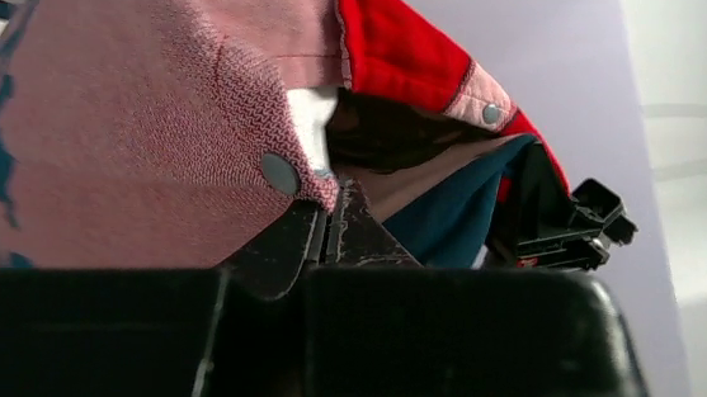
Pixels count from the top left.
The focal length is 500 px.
What width must the gripper clear to close on the snap button at (278, 171)? A rough figure will do.
=> 0.01 metres
